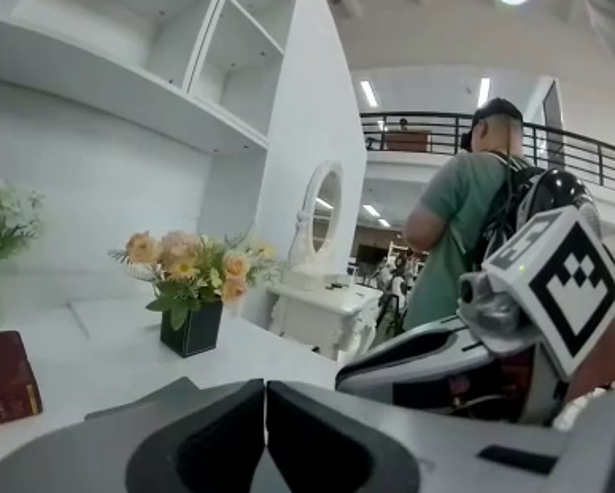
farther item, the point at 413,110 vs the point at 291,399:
point at 413,110
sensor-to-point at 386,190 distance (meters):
4.8
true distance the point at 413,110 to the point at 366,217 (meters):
2.3
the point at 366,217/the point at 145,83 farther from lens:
point at 366,217
